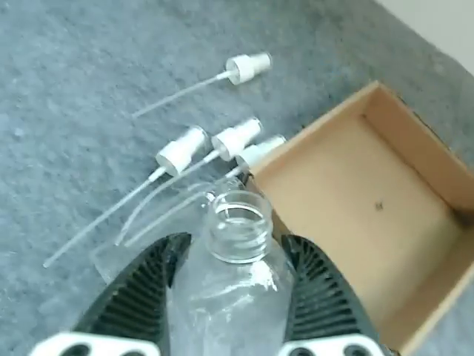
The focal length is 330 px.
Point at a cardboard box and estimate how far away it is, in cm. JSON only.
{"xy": [370, 201], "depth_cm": 28.7}
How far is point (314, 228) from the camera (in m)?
0.268
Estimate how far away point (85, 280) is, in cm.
22.5
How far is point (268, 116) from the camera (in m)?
0.303
